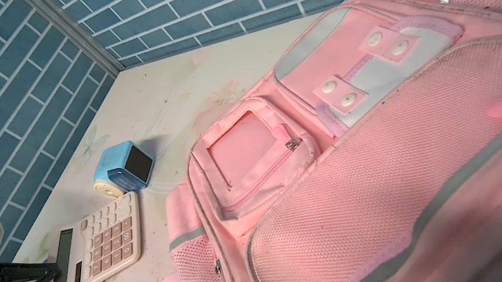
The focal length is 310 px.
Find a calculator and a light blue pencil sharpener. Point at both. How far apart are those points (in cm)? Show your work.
Calculator: at (95, 246), depth: about 46.5 cm
Light blue pencil sharpener: at (125, 164), depth: about 46.9 cm
Offset across the image: about 12.3 cm
Depth offset = 46.9 - 46.5 = 0.4 cm
Total distance = sqrt(offset across the image^2 + depth offset^2) = sqrt(12.3^2 + 0.4^2) = 12.3 cm
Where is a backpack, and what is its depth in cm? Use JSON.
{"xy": [424, 192], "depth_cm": 17.2}
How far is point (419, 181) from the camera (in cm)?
17.7
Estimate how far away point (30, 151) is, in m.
0.717
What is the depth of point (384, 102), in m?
0.222
